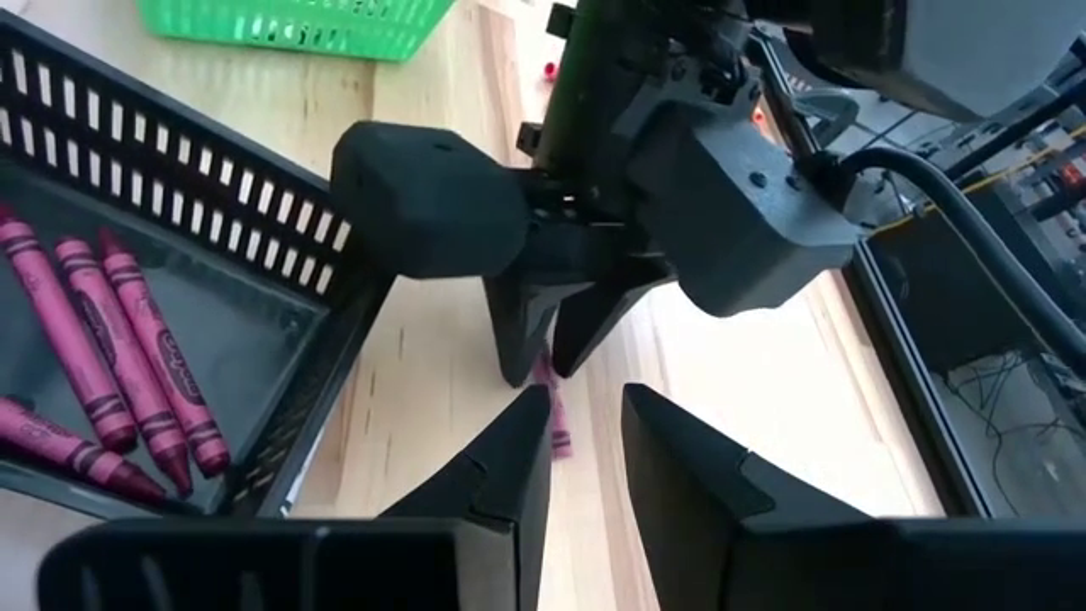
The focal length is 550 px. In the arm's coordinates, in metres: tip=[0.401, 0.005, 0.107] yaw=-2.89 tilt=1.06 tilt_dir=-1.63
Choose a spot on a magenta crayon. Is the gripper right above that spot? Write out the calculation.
Magenta crayon: at (89, 374)
Where the gripper would land: (417, 531)
Offset right in the image ≈ -0.109 m
Offset up in the image ≈ 0.031 m
Image right, in the arm's axes = (cos(yaw), sin(yaw)) = (cos(-2.89), sin(-2.89)) = (-0.969, -0.249)
Image up, in the arm's axes = (-sin(yaw), cos(yaw)) = (0.249, -0.969)
Move = offset right · image right + offset up · image up = -0.109 · (-0.969, -0.249) + 0.031 · (0.249, -0.969) = (0.113, -0.003) m
Goal = tip + move = (0.401, 0.005) + (0.113, -0.003) = (0.514, 0.002) m
Distance to move = √(0.113² + (-0.003)²) = 0.113 m
Lined up (within 0.02 m)? 0.113 ≥ 0.02, so no
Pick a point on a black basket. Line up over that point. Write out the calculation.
Black basket: at (119, 162)
Where the gripper would land: (417, 531)
Offset right in the image ≈ -0.125 m
Offset up in the image ≈ 0.098 m
Image right, in the arm's axes = (cos(yaw), sin(yaw)) = (cos(-2.89), sin(-2.89)) = (-0.969, -0.249)
Image up, in the arm's axes = (-sin(yaw), cos(yaw)) = (0.249, -0.969)
Move = offset right · image right + offset up · image up = -0.125 · (-0.969, -0.249) + 0.098 · (0.249, -0.969) = (0.146, -0.064) m
Goal = tip + move = (0.401, 0.005) + (0.146, -0.064) = (0.547, -0.059) m
Distance to move = √(0.146² + (-0.064)²) = 0.159 m
Lined up before moving (within 0.02 m)? 0.159 ≥ 0.02, so no
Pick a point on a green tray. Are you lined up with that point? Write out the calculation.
Green tray: at (360, 28)
Where the gripper would land: (417, 531)
Offset right in the image ≈ -0.072 m
Offset up in the image ≈ 0.231 m
Image right, in the arm's axes = (cos(yaw), sin(yaw)) = (cos(-2.89), sin(-2.89)) = (-0.969, -0.249)
Image up, in the arm's axes = (-sin(yaw), cos(yaw)) = (0.249, -0.969)
Move = offset right · image right + offset up · image up = -0.072 · (-0.969, -0.249) + 0.231 · (0.249, -0.969) = (0.127, -0.206) m
Goal = tip + move = (0.401, 0.005) + (0.127, -0.206) = (0.528, -0.201) m
Distance to move = √(0.127² + (-0.206)²) = 0.242 m
Lined up (within 0.02 m)? 0.242 ≥ 0.02, so no
